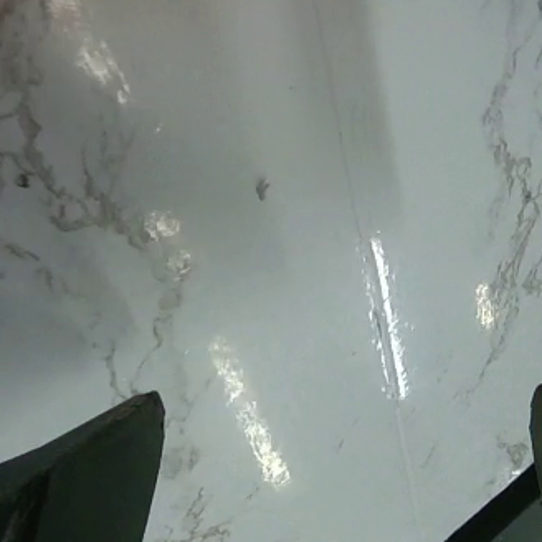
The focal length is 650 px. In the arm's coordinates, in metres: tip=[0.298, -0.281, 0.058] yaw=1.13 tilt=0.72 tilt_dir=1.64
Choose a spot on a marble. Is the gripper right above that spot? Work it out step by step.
Marble: pixel (351, 185)
Going straight down, the gripper lands at: (238, 318)
Gap right in the picture ≈ 0.039 m
Gap up in the picture ≈ 0.032 m
Picture right, in the arm's axes = (cos(yaw), sin(yaw)) = (cos(1.13), sin(1.13)) = (0.427, 0.904)
Picture up, in the arm's axes = (-sin(yaw), cos(yaw)) = (-0.904, 0.427)
Move = gap right × picture right + gap up × picture up = 0.039 × (0.427, 0.904) + 0.032 × (-0.904, 0.427) = (-0.012, 0.049) m
New position = tip + move = (0.298, -0.281) + (-0.012, 0.049) = (0.286, -0.232) m
Distance to move = √((-0.012)² + 0.049²) = 0.050 m
Lined up (within 0.02 m)? 0.050 ≥ 0.02, so no
